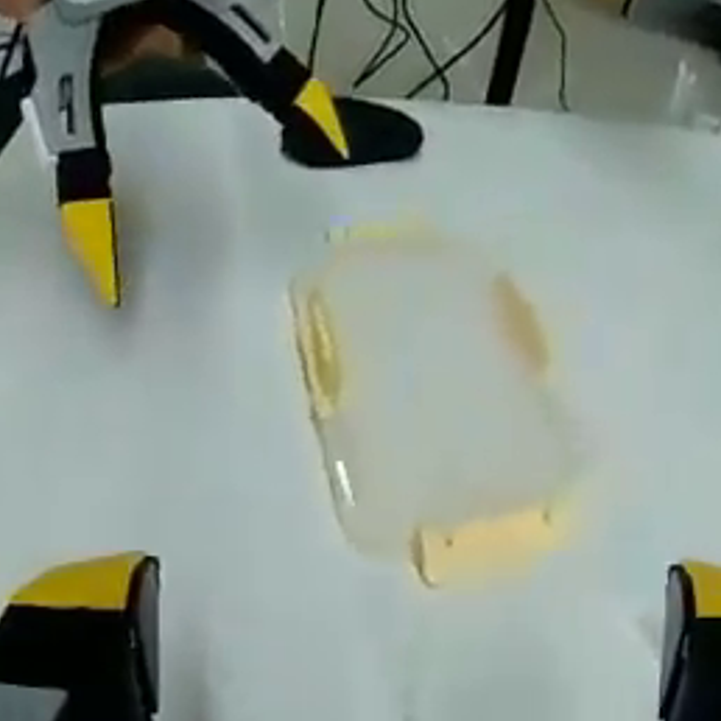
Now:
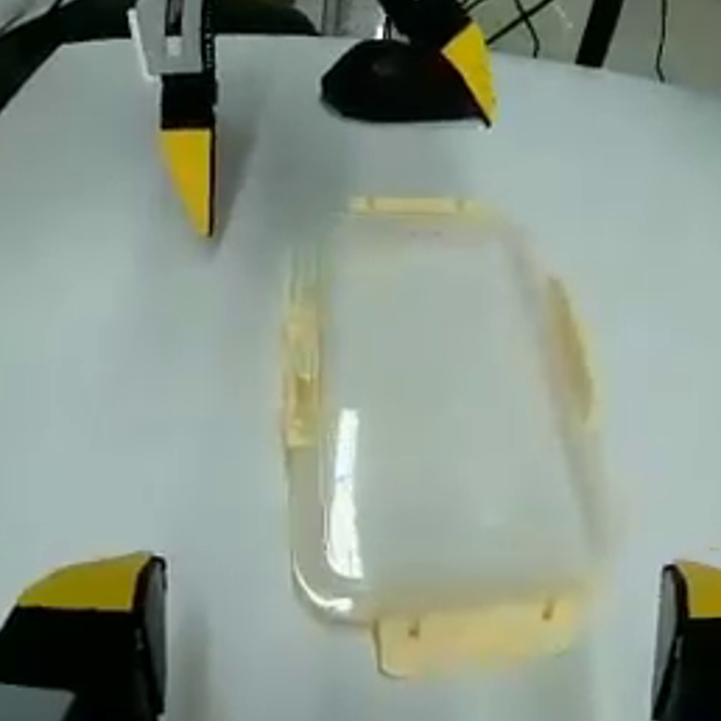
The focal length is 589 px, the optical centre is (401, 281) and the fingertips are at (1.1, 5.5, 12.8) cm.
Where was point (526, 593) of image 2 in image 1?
[528, 504]
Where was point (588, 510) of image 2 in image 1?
[563, 436]
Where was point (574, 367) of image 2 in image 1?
[532, 337]
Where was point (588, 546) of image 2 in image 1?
[569, 464]
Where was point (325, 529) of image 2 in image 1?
[356, 475]
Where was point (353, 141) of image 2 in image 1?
[319, 185]
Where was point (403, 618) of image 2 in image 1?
[440, 531]
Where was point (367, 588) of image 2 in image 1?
[399, 516]
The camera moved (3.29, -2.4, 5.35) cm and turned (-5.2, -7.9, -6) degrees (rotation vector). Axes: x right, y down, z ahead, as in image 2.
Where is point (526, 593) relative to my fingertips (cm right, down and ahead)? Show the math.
Same point in image 1: (528, 504)
Lens distortion: too large to triangulate
Depth by eye ≈ 16.9 cm
Right of the camera ≈ 4.0 cm
Down from the camera ≈ 10.1 cm
From the fingertips = (right, down, depth) - fingertips = (4.0, 10.1, 16.9) - (1.1, 5.5, 12.8) = (2.9, 4.6, 4.1) cm
Between the fingers? no
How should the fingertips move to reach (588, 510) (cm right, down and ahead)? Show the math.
Same point in image 1: (563, 436)
Lens distortion: too large to triangulate
Depth by eye ≈ 19.3 cm
Right of the camera ≈ 6.7 cm
Down from the camera ≈ 8.2 cm
From the fingertips = (right, down, depth) - fingertips = (6.7, 8.2, 19.3) - (1.1, 5.5, 12.8) = (5.6, 2.7, 6.5) cm
Between the fingers? no
